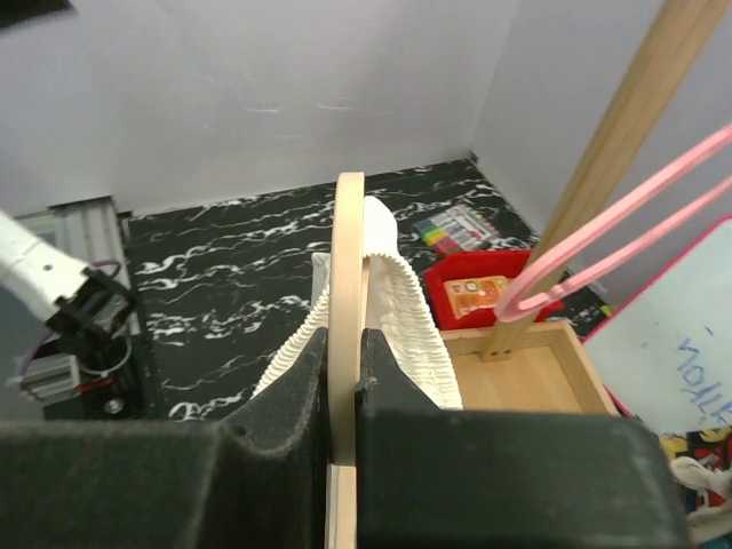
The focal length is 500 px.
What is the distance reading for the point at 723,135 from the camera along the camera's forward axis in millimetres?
322

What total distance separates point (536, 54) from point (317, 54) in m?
0.394

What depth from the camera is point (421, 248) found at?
0.878m

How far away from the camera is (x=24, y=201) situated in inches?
31.16

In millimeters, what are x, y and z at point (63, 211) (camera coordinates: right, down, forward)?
(-499, -105, 824)

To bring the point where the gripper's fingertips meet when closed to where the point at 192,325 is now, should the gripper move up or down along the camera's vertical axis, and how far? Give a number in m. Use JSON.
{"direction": "down", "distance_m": 0.054}

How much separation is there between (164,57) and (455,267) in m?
0.530

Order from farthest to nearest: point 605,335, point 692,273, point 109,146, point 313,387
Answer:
point 109,146 > point 605,335 > point 692,273 > point 313,387

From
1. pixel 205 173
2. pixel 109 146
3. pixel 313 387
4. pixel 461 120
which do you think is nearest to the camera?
pixel 313 387

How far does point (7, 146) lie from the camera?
2.361ft

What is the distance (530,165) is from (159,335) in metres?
0.727

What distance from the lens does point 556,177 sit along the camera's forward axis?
2.983 ft

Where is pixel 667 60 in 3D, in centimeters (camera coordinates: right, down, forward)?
(23.8, -16.9, 38.4)

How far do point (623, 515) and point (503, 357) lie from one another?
73.9 centimetres

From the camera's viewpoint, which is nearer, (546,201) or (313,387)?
(313,387)

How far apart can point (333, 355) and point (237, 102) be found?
792 millimetres

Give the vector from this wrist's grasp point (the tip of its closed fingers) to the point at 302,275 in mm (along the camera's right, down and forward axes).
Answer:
(-97, -18, 654)

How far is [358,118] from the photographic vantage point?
3.044ft

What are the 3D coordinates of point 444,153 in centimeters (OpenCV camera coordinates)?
(17.4, -26.6, 109.4)

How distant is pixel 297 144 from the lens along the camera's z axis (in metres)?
0.918

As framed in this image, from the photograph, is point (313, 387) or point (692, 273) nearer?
point (313, 387)

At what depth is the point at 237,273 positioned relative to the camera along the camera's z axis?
0.787 m

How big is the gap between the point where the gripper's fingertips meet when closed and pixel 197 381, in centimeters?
56.7

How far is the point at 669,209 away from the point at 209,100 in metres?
0.731

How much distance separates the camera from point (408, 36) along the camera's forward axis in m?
0.845

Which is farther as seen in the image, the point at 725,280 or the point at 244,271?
the point at 244,271

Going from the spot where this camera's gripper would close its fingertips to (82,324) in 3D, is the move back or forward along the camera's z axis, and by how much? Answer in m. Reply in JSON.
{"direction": "forward", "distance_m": 0.394}
